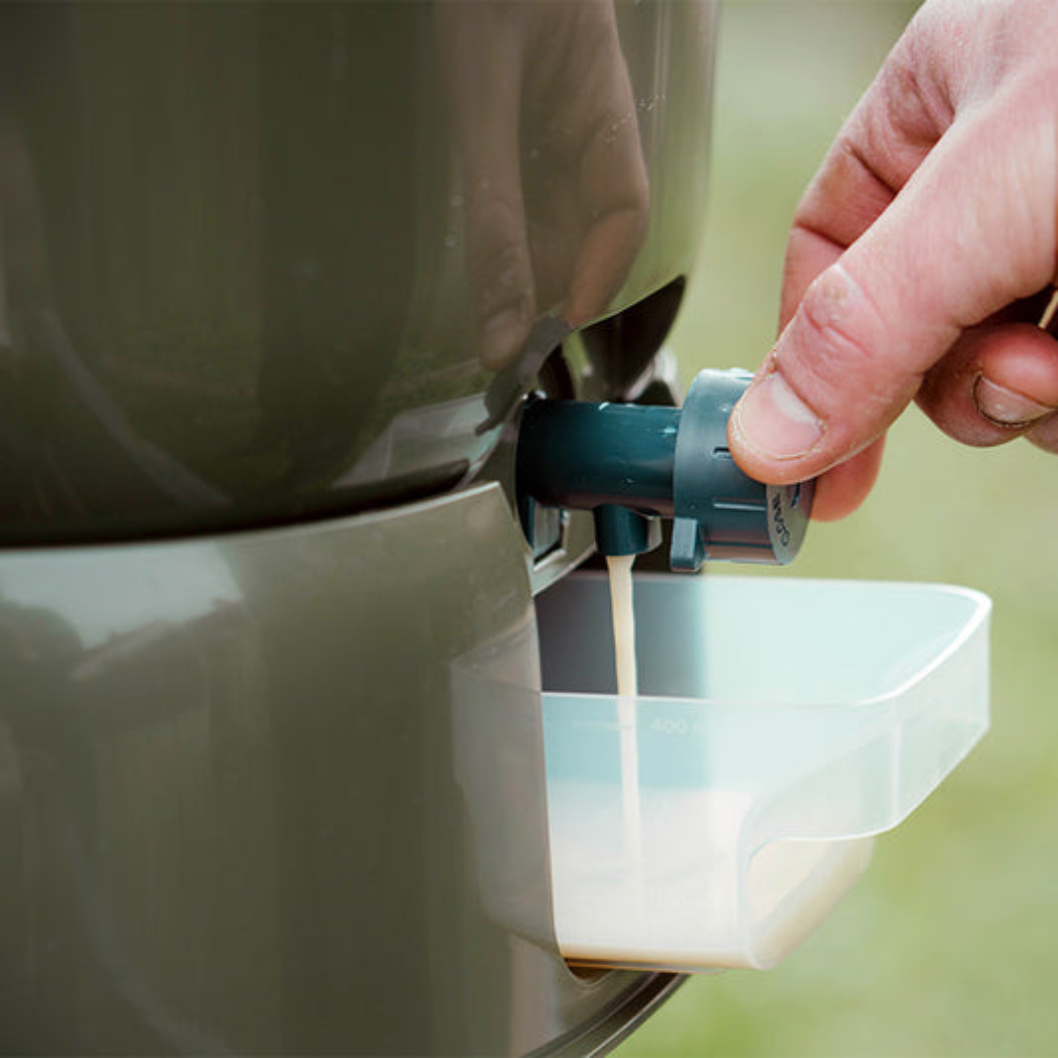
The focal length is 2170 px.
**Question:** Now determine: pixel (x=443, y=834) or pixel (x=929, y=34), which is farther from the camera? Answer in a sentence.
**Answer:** From the camera's viewpoint, the farther of pixel (x=443, y=834) and pixel (x=929, y=34) is pixel (x=929, y=34).

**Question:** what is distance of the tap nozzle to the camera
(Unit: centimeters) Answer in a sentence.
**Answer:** The estimated depth of the tap nozzle from the camera is 46.9 cm.

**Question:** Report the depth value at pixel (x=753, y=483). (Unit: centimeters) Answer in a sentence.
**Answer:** The image puts pixel (x=753, y=483) at a depth of 46.1 cm.

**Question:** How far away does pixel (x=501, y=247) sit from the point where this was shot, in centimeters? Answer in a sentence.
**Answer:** The estimated depth of pixel (x=501, y=247) from the camera is 41.6 cm.

